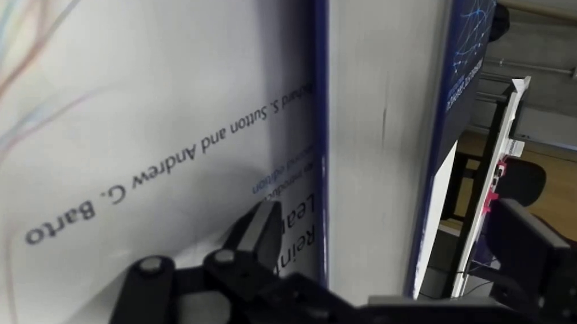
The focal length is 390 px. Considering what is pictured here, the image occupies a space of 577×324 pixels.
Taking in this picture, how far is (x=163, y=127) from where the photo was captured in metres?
0.102

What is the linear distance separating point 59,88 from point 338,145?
7.9 centimetres

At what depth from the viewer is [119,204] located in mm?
98

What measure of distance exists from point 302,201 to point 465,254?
7.609 ft

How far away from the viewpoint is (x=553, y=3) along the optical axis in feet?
9.442

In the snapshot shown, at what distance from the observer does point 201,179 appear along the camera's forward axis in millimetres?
120

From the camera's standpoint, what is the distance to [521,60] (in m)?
2.929

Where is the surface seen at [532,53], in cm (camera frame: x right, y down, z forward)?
(184.5, -82.1, 289.1)

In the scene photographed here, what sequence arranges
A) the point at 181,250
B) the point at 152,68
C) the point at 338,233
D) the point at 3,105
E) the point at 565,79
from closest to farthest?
the point at 3,105, the point at 152,68, the point at 181,250, the point at 338,233, the point at 565,79

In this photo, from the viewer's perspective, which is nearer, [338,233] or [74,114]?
[74,114]

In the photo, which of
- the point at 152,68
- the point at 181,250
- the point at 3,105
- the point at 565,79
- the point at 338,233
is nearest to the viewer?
the point at 3,105

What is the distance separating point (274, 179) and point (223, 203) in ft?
0.092

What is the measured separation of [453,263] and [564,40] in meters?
1.896

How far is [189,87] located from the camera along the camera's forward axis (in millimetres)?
106

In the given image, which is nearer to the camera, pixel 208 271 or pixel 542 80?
pixel 208 271

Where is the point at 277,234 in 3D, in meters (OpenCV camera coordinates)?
(-0.004, 0.027, 0.143)

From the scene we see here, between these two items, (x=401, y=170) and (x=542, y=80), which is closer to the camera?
(x=401, y=170)

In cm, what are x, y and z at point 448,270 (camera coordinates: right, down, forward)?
(101.5, 68.6, 244.5)

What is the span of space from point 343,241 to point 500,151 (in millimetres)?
2161

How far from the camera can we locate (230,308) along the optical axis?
0.352 ft

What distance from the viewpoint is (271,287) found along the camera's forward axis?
9.6 centimetres

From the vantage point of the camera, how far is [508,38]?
9.749 ft

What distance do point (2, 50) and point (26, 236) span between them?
0.120ft
